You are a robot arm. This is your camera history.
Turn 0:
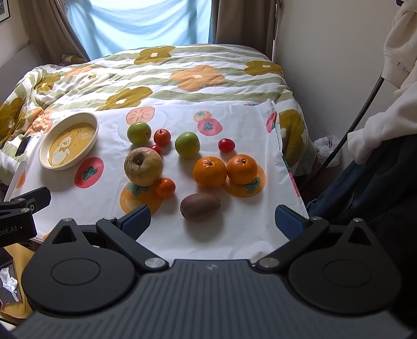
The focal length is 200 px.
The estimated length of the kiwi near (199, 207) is 66 mm.
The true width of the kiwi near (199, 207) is 46 mm.
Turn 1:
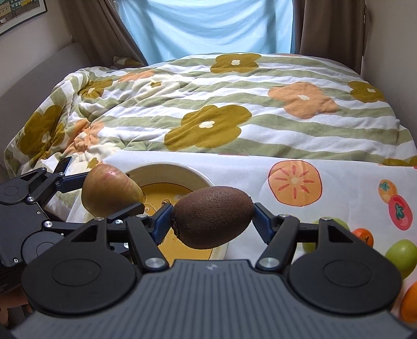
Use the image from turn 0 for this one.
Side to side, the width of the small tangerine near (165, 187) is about 36 mm.
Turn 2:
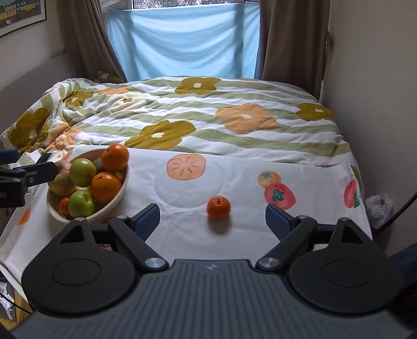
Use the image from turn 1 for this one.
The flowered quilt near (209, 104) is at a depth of 735 mm.
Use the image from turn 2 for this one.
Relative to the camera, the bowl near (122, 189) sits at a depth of 305 mm.
